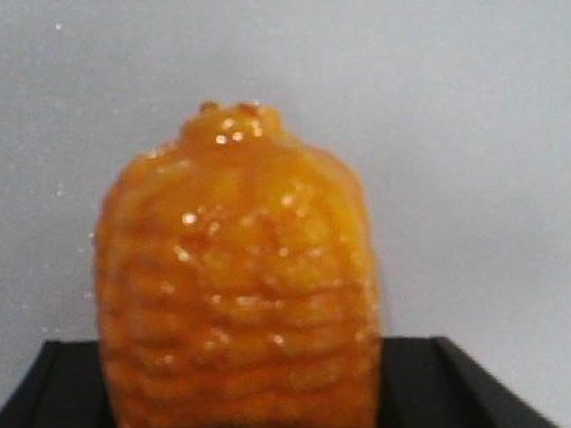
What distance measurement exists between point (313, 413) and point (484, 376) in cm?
2.5

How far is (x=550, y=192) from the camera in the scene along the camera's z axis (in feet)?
0.462

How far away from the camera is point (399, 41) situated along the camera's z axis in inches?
5.30

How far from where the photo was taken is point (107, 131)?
132mm

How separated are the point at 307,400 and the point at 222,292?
1.9 cm

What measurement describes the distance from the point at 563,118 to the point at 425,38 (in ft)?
0.102

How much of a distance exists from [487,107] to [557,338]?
0.160 ft

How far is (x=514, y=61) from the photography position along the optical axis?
13.7 centimetres

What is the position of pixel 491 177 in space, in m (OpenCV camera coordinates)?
(0.040, -0.007, 0.139)

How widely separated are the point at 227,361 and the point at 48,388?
28mm

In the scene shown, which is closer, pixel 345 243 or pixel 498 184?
pixel 345 243

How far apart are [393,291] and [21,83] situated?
8.3cm

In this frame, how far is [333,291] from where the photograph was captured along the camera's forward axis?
3.64 inches

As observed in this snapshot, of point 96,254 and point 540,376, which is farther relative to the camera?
point 540,376

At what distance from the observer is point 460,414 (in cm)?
9.7

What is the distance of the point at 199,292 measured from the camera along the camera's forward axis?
3.47 inches

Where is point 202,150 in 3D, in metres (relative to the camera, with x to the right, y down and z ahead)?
(-0.012, -0.009, 0.097)

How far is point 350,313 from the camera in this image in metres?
0.094

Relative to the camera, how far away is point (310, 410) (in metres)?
0.092

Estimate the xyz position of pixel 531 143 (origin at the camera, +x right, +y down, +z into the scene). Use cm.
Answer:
(4.8, -1.4, 13.9)

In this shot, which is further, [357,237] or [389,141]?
[389,141]
